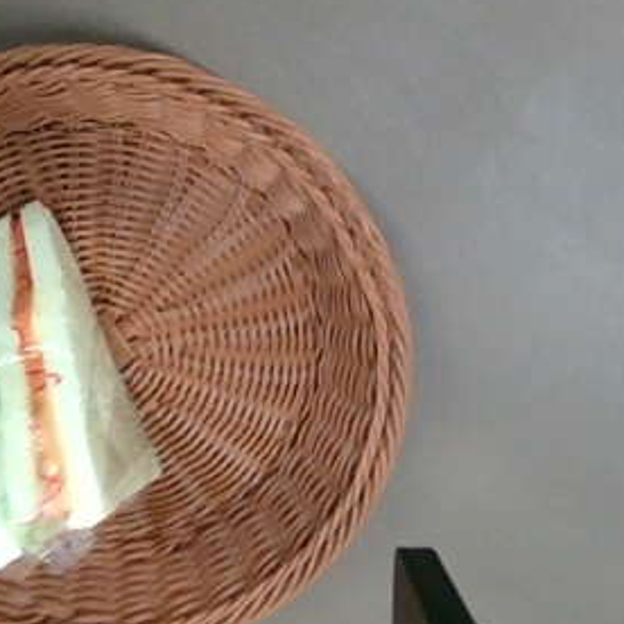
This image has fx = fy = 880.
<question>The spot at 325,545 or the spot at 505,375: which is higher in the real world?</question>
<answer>the spot at 325,545</answer>
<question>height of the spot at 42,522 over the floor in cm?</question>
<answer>12.3 centimetres</answer>
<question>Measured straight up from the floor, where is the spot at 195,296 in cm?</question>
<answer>1.8 centimetres</answer>
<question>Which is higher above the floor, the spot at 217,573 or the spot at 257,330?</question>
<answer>the spot at 217,573</answer>
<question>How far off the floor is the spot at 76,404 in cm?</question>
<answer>9.6 centimetres</answer>
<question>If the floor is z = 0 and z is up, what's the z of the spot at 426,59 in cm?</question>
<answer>0.0 centimetres</answer>
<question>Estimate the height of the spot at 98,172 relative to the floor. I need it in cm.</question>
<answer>1.5 centimetres</answer>
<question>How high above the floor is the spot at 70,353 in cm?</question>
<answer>8.3 centimetres</answer>
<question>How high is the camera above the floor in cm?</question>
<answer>42.8 centimetres</answer>
